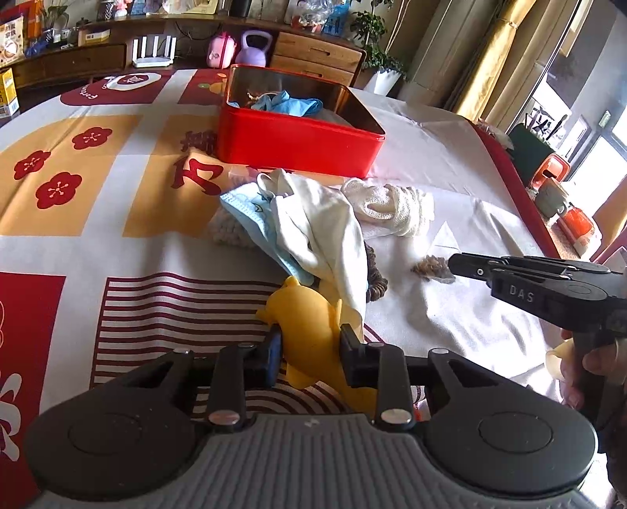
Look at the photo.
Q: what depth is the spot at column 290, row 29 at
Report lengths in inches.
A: 48.9 in
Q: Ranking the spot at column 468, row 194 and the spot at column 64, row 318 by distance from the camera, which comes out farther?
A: the spot at column 468, row 194
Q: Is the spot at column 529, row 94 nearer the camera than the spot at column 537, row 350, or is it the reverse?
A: the spot at column 537, row 350
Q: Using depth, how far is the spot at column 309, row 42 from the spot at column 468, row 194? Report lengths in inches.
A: 54.9 in
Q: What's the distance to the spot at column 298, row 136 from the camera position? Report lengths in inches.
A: 10.8 in
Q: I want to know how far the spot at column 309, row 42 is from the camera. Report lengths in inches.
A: 50.1 in
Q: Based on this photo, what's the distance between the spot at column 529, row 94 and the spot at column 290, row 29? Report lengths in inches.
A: 57.7 in
